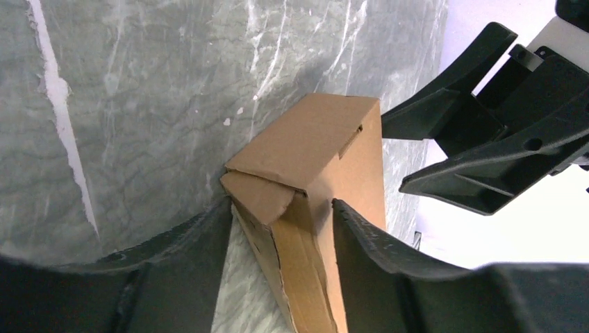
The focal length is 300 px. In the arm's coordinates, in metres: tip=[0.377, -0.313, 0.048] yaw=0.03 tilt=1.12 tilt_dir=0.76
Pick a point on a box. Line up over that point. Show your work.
Box: at (310, 162)
Going straight down, the gripper lands at: (281, 203)
Error right in the picture ≈ 0.008 m
Error up in the picture ≈ 0.022 m
Picture right, in the arm's axes = (cos(yaw), sin(yaw)) = (cos(0.03), sin(0.03)) = (1.000, 0.030)
Picture up, in the arm's axes = (-sin(yaw), cos(yaw)) = (-0.030, 1.000)
Move = error right × picture right + error up × picture up = 0.008 × (1.000, 0.030) + 0.022 × (-0.030, 1.000) = (0.007, 0.022) m
Goal = tip + move = (0.377, -0.313) + (0.007, 0.022) = (0.384, -0.291) m
Length of the move = √(0.007² + 0.022²) = 0.023 m
Already lined up (within 0.02 m)? 0.023 ≥ 0.02, so no
